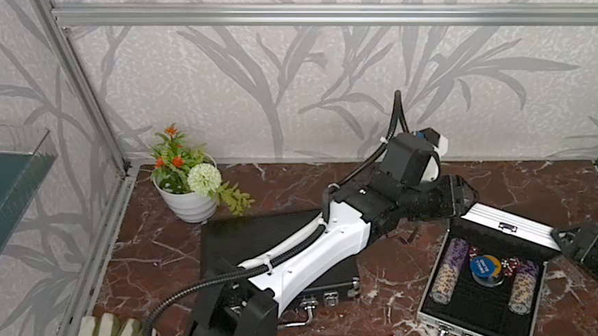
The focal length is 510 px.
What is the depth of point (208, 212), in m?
1.093
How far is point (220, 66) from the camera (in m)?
1.067
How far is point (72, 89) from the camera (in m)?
1.061
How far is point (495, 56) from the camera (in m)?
1.063
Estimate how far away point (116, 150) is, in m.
1.211
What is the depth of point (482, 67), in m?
1.074
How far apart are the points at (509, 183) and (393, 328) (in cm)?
46.9
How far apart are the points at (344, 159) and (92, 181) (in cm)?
58.5
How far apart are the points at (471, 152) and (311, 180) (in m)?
0.405
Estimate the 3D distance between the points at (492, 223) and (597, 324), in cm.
32.8
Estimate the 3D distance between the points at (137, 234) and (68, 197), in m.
0.157
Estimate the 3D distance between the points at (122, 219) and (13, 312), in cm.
30.4
